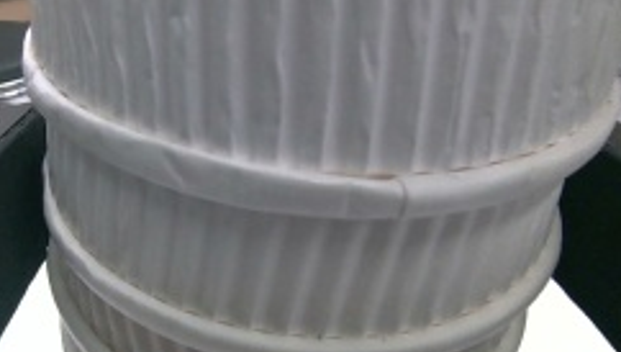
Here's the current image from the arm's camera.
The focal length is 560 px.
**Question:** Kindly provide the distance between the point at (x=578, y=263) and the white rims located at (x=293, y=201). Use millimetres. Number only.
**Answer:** 63

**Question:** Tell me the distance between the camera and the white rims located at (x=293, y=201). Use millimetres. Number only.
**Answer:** 47

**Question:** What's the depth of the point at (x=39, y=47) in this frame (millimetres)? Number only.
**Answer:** 55

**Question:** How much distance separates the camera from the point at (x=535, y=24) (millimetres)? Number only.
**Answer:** 45

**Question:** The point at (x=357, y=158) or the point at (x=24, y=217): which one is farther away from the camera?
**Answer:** point at (x=24, y=217)

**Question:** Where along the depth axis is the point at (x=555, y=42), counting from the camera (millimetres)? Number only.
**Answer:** 47

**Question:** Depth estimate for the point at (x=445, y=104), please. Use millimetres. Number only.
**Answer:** 46

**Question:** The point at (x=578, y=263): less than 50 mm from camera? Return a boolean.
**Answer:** False

